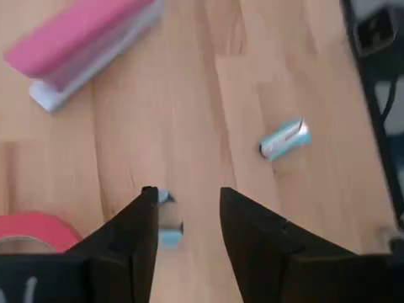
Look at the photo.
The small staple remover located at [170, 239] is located one hundred forty millimetres from the end effector's fingertips.
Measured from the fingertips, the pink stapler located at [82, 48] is one hundred sixty-five millimetres away.
